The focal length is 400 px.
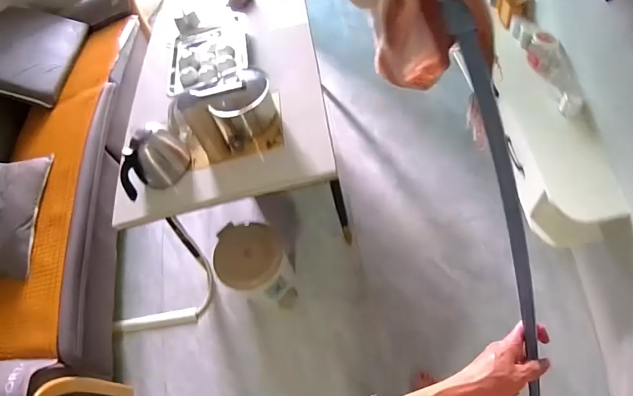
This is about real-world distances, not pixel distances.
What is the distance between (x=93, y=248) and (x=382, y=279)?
1.036m

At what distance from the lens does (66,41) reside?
5.661 feet

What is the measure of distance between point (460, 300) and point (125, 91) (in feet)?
5.481

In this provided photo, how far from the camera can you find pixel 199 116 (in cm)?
83.6

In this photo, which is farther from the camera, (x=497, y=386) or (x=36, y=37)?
(x=36, y=37)

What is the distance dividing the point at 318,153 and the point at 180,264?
2.884ft

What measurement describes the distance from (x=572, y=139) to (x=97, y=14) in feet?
7.268

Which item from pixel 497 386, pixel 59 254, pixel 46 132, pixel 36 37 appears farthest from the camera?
pixel 36 37

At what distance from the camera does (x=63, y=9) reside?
177.6 cm

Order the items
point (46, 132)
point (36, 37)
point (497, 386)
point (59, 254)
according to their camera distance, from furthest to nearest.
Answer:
point (36, 37) > point (46, 132) > point (59, 254) > point (497, 386)

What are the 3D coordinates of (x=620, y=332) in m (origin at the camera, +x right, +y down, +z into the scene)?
(0.904, 0.369, 0.867)

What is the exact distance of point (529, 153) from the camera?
3.484ft

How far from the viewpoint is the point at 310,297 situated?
1.326 meters

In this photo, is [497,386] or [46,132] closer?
[497,386]

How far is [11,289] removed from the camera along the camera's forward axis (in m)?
1.074

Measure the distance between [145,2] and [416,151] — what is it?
7.463ft

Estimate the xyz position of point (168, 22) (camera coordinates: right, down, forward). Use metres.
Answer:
(-0.585, -0.707, 1.376)

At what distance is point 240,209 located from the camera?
5.136ft

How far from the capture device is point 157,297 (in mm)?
1435

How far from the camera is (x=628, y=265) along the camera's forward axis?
2.728 feet

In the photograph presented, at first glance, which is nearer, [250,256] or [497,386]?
[497,386]

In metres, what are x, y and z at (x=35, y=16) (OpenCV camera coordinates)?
(-1.747, -1.197, 1.812)

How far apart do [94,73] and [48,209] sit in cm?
70.3
